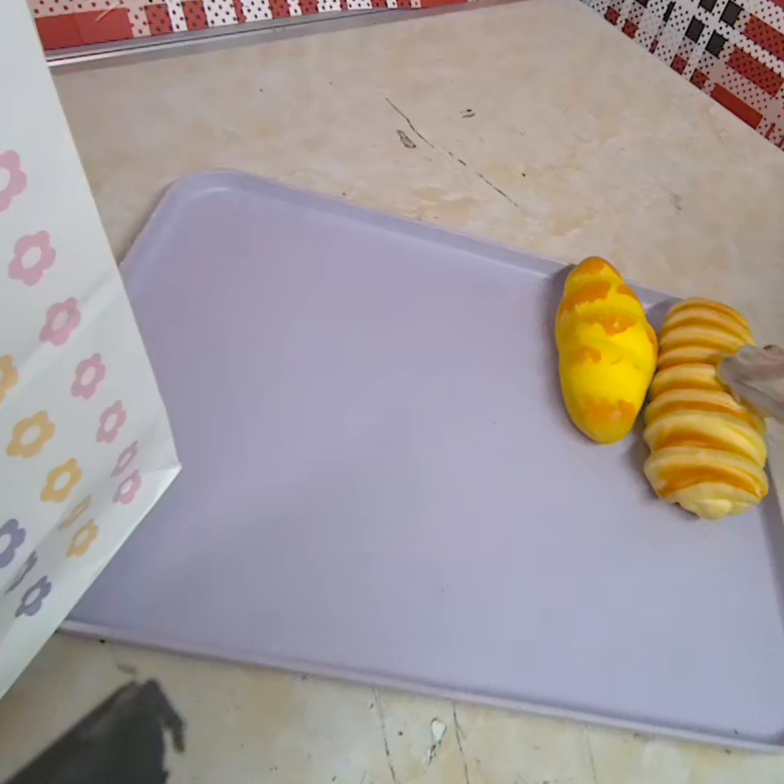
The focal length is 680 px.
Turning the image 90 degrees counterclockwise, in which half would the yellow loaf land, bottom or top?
Top
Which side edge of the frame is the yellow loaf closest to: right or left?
Right
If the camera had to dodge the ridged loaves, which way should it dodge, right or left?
Left
